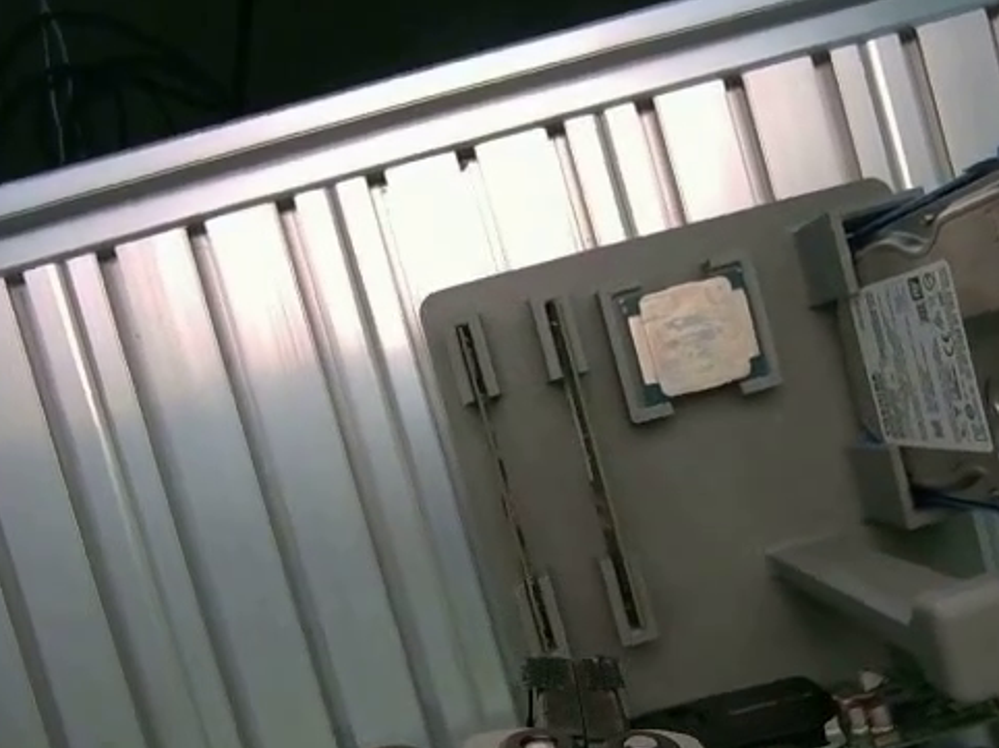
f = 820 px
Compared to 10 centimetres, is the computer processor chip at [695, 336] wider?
No.
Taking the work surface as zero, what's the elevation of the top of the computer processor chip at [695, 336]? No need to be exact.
2 centimetres.
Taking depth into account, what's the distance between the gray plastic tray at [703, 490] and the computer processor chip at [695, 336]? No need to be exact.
6 centimetres.
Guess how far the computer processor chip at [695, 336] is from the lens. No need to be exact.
33 centimetres.
